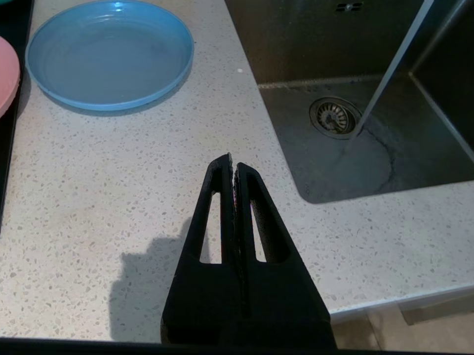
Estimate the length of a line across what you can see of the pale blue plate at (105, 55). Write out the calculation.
Physical size ≈ 18.9 cm
Endpoints: (25, 57), (192, 54)
Size in pixels = √((192 − 25)² + (57 − 54)²) = 167 px
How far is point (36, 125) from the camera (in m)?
0.337
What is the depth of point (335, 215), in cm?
30.6
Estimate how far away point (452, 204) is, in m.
0.322
